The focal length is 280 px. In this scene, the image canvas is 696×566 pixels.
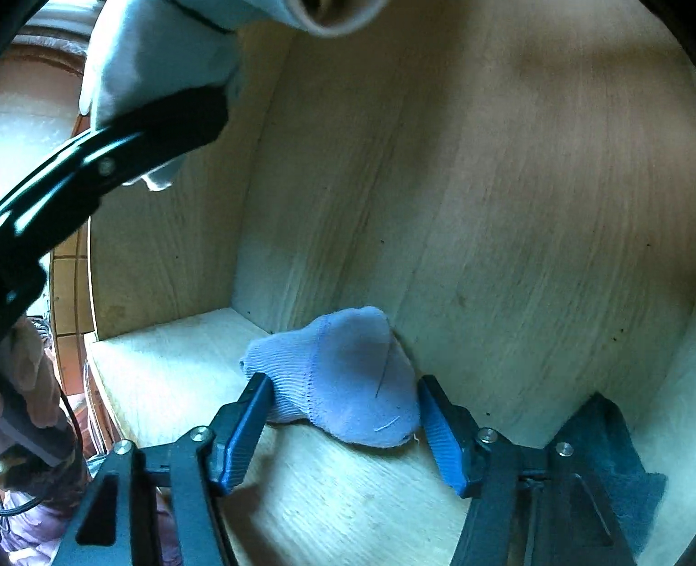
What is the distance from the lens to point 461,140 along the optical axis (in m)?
0.100

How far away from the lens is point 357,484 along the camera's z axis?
0.084 metres

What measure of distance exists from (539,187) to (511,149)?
0.75 inches

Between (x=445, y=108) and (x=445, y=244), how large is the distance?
2.42 inches

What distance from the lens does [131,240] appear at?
4.38 inches

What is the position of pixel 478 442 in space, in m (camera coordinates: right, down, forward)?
(0.036, 0.043, 0.062)

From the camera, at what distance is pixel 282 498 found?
0.072 metres

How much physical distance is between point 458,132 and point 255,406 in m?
0.129

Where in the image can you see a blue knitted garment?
(340, 377)

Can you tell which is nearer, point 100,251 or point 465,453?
point 465,453

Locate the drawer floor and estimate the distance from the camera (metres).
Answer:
[345, 510], 0.073 metres

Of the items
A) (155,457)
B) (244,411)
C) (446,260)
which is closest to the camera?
(155,457)

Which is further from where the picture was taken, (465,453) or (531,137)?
(531,137)

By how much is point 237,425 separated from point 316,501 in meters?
0.040

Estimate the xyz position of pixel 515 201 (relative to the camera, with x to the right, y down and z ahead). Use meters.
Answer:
(0.064, -0.032, 0.092)

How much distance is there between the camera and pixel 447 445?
7.0cm

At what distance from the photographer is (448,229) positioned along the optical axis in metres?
0.107

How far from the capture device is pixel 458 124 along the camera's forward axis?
100mm

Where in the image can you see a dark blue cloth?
(620,464)

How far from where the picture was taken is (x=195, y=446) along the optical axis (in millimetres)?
55
